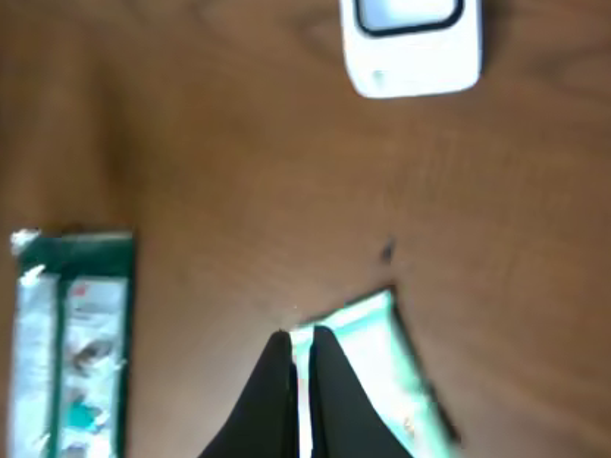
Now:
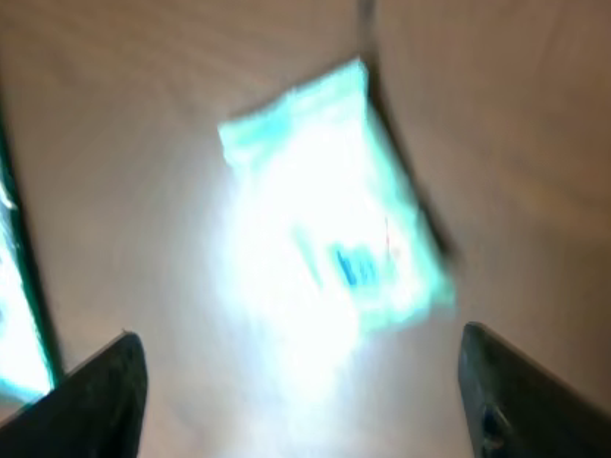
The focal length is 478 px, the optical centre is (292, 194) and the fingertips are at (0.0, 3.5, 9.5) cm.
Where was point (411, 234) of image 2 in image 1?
[424, 417]
